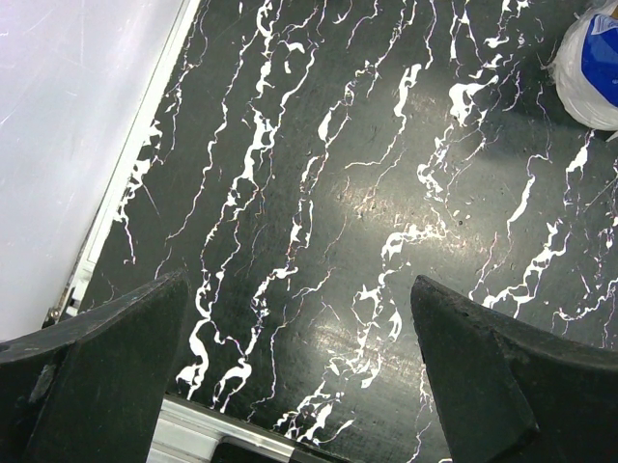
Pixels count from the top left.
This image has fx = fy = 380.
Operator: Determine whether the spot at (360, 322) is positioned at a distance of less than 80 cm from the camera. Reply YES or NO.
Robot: YES
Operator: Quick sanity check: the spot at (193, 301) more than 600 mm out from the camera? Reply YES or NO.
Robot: NO
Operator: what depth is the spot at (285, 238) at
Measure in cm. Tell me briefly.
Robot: The camera sees the spot at (285, 238) at a depth of 34.9 cm.
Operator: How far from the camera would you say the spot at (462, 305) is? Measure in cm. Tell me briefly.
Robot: The z-distance from the camera to the spot at (462, 305) is 10.8 cm.
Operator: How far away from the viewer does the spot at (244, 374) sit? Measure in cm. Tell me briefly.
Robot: The depth of the spot at (244, 374) is 35.1 cm.
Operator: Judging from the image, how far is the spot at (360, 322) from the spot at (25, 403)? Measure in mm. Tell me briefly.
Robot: As the crow flies, the spot at (360, 322) to the spot at (25, 403) is 311 mm.
